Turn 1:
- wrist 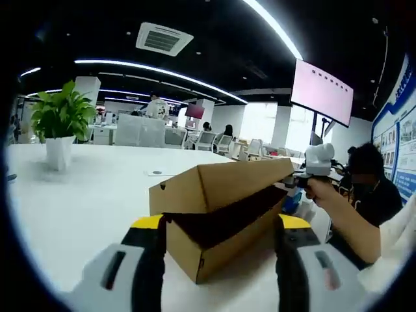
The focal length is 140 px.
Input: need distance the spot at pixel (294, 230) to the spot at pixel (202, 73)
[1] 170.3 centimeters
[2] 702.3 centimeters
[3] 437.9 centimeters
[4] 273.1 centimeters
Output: [3] 437.9 centimeters
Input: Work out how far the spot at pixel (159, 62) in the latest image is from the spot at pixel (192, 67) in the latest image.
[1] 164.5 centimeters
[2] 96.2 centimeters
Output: [2] 96.2 centimeters
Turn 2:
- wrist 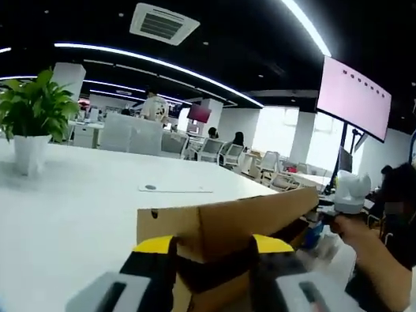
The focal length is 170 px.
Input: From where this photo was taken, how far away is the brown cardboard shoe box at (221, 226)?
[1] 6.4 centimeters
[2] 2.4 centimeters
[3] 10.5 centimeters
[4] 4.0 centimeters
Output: [3] 10.5 centimeters
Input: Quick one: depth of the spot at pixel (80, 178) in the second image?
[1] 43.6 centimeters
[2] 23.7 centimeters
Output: [1] 43.6 centimeters
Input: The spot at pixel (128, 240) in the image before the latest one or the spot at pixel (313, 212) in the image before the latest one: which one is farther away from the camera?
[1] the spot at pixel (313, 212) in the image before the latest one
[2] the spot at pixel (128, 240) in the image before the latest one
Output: [1] the spot at pixel (313, 212) in the image before the latest one
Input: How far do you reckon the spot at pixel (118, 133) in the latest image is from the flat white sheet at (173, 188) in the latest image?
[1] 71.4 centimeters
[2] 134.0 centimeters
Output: [1] 71.4 centimeters
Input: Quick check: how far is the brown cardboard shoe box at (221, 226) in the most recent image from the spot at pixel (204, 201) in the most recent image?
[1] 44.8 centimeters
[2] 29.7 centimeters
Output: [1] 44.8 centimeters
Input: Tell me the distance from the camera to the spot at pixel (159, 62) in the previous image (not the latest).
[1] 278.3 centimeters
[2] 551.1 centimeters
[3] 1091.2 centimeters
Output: [1] 278.3 centimeters
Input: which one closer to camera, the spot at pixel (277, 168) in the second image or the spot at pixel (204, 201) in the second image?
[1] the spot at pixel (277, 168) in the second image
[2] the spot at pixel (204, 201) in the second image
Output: [2] the spot at pixel (204, 201) in the second image
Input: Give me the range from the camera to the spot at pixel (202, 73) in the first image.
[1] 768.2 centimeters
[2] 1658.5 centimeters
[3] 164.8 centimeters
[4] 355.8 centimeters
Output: [4] 355.8 centimeters
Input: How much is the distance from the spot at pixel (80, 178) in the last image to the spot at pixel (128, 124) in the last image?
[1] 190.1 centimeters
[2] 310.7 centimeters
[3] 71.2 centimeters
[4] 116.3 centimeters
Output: [3] 71.2 centimeters
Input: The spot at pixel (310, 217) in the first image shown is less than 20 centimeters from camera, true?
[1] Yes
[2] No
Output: [2] No
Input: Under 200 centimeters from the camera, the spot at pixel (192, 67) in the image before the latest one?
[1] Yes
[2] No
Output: [2] No
